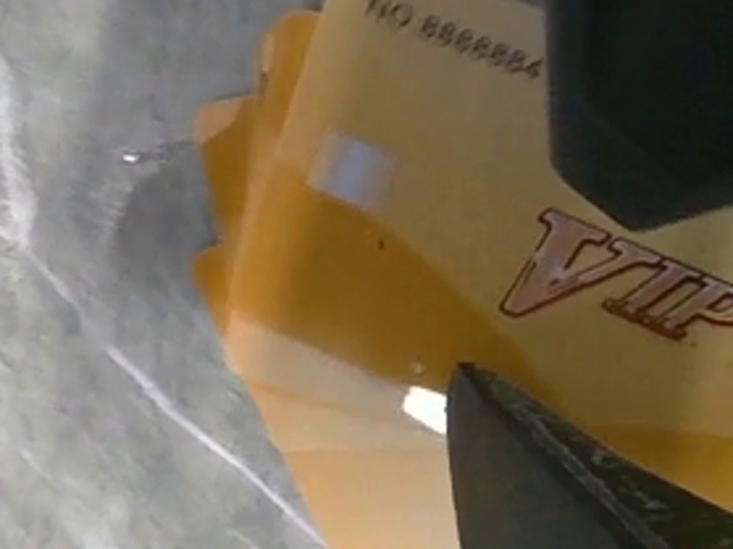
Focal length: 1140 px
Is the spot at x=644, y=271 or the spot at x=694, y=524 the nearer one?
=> spot at x=694, y=524
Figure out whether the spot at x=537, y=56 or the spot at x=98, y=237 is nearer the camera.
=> spot at x=537, y=56
